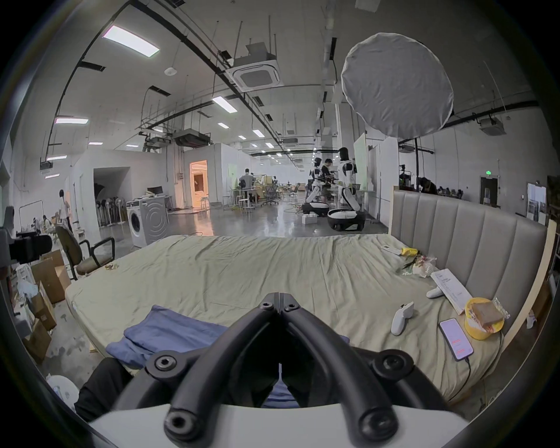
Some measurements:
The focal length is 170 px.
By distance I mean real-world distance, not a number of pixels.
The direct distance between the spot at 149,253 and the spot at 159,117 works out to eight hundred seven centimetres.
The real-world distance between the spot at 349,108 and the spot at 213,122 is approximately six hundred five centimetres.
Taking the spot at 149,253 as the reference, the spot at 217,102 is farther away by two hundred seventy-two centimetres.
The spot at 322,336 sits six centimetres from the camera.
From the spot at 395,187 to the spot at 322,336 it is one hundred thirty-three centimetres.
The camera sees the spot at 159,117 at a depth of five hundred seventeen centimetres.
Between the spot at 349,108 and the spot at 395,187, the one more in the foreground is the spot at 395,187.
